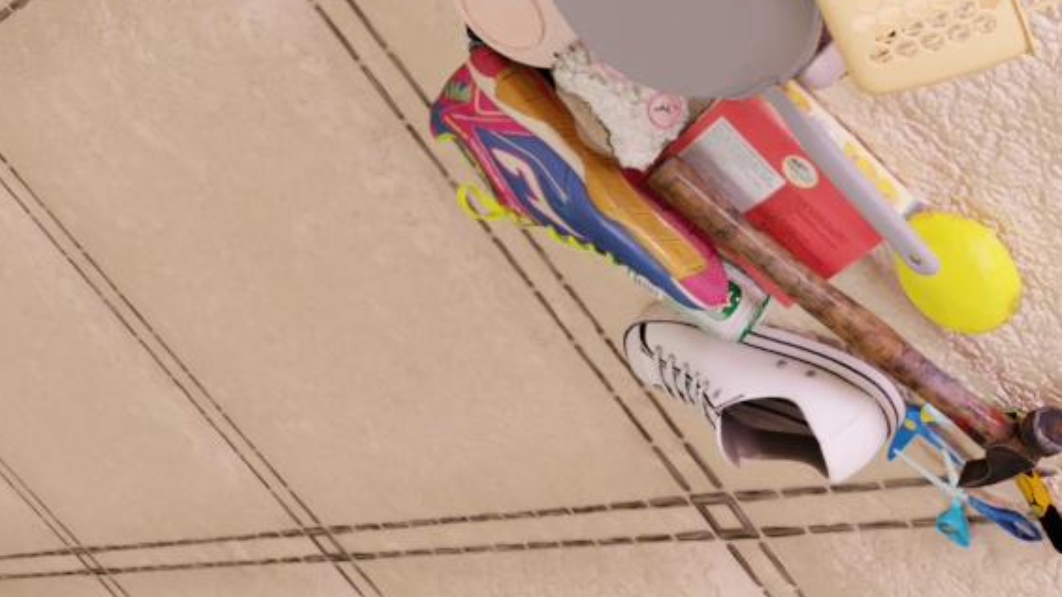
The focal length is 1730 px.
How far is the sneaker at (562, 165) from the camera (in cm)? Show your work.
Edge pixels: (468, 50), (722, 308)
Physical size parallel to the image plane ≈ 24.8 cm
Size in the image = √((722 - 468)² + (308 - 50)²) = 362 px
Depth = focal length · physical size / size in the image = 1730 · 24.8 / 362 = 118.5 cm
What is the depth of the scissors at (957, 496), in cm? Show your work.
Edge pixels: (891, 441), (1044, 537)
Physical size parallel to the image plane ≈ 13.5 cm
Size in the image = √((1044 - 891)² + (537 - 441)²) = 181 px
Depth = focal length · physical size / size in the image = 1730 · 13.5 / 181 = 129.0 cm
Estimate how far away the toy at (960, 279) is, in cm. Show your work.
Edge pixels: (897, 274), (1021, 275)
Physical size parallel to the image plane ≈ 8.1 cm
Size in the image = √((1021 - 897)² + (275 - 274)²) = 124 px
Depth = focal length · physical size / size in the image = 1730 · 8.1 / 124 = 113.0 cm
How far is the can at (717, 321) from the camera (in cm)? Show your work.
Edge pixels: (656, 288), (742, 341)
Physical size parallel to the image plane ≈ 7.2 cm
Size in the image = √((742 - 656)² + (341 - 288)²) = 101 px
Depth = focal length · physical size / size in the image = 1730 · 7.2 / 101 = 123.3 cm
